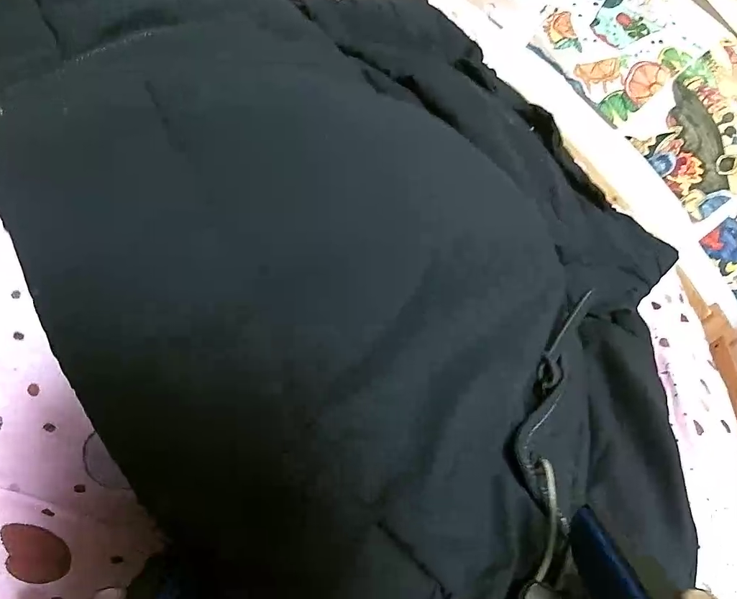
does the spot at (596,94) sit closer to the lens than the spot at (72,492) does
no
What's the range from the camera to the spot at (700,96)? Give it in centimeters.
62.7
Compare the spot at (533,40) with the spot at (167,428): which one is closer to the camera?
spot at (167,428)
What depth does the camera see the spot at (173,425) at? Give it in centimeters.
8.7
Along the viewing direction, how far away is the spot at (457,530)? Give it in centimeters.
9.6
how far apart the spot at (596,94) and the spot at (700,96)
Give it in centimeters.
22.2
